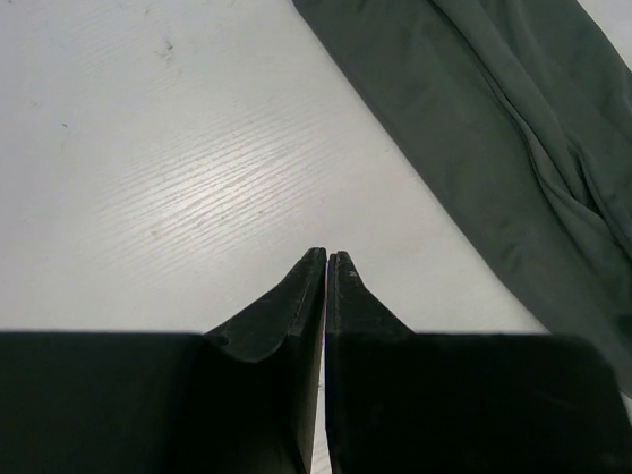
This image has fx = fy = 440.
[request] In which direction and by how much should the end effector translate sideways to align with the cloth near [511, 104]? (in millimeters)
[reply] right by 131 mm
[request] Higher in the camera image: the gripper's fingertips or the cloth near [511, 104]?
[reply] the cloth near [511, 104]
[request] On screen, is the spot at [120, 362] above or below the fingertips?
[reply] below
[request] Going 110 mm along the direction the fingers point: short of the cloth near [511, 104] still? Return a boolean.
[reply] true
